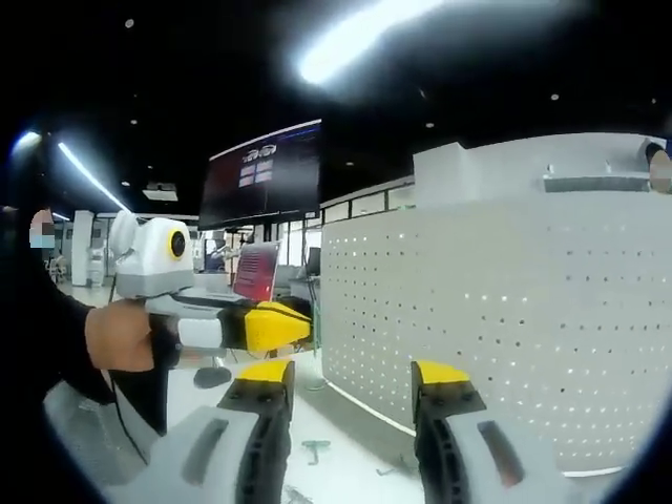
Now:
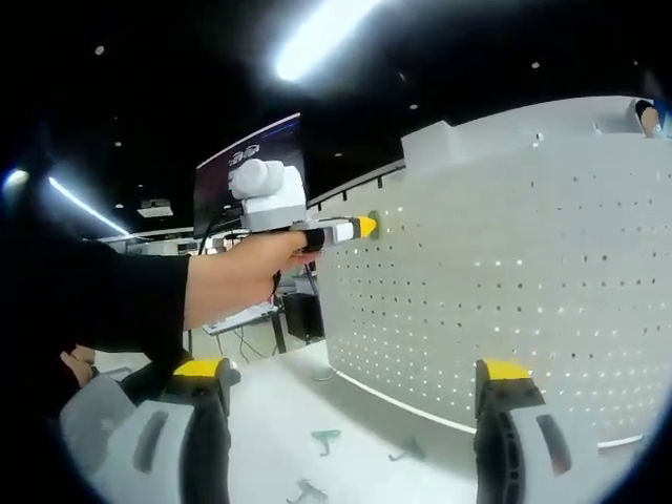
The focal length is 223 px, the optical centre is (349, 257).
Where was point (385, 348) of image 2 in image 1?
[382, 366]
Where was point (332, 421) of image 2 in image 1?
[322, 432]
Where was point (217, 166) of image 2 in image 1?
[231, 161]
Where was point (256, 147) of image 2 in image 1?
[273, 148]
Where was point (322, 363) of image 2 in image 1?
[315, 373]
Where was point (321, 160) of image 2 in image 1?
[334, 166]
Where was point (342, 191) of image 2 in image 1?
[349, 200]
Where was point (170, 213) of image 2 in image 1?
[175, 199]
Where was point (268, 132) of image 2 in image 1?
[286, 135]
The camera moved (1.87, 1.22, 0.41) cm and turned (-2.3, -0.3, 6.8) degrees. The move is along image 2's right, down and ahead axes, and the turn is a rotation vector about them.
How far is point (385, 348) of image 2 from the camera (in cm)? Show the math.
In image 1: (382, 366)
Lens distortion: too large to triangulate
Estimated depth ≈ 34.4 cm
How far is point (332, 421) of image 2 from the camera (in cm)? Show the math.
In image 1: (322, 432)
Lens distortion: too large to triangulate
Estimated depth ≈ 30.4 cm
